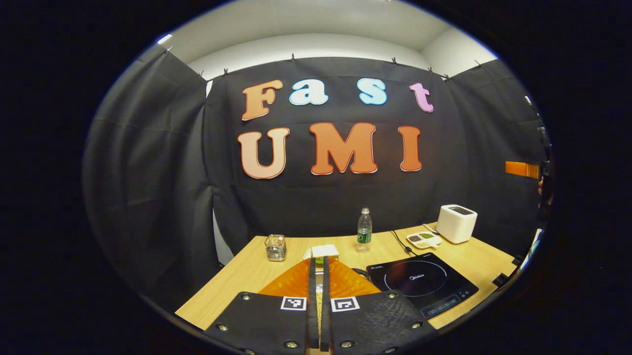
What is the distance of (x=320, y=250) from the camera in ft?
1.91

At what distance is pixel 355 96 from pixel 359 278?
0.93 metres

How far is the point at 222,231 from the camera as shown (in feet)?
2.79

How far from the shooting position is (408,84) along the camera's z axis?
2.415ft

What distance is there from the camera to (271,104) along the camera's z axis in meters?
0.77

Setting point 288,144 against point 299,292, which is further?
point 288,144

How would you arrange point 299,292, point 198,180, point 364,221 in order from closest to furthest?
point 299,292 → point 364,221 → point 198,180

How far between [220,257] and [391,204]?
1.13 meters

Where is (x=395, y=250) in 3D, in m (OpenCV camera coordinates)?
(0.349, 0.360, 0.573)

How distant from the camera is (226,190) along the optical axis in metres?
0.84

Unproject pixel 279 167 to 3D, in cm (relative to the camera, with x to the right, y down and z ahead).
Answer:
(-20.1, -7.1, 82.4)

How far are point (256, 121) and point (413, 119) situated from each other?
917 millimetres

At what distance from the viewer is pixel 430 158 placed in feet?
2.54

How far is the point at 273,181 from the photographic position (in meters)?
0.83

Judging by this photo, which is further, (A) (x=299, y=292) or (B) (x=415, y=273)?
(B) (x=415, y=273)

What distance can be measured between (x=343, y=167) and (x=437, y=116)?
783 mm

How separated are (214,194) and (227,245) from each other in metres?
0.42

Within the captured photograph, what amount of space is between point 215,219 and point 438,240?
127.4 centimetres

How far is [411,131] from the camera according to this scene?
761 millimetres

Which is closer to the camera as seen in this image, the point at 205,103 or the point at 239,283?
the point at 239,283

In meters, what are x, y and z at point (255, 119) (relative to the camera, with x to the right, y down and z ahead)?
(-0.344, -0.386, 0.781)

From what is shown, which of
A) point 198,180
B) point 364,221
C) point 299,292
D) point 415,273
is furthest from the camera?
point 198,180

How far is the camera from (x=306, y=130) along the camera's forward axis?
0.79 meters
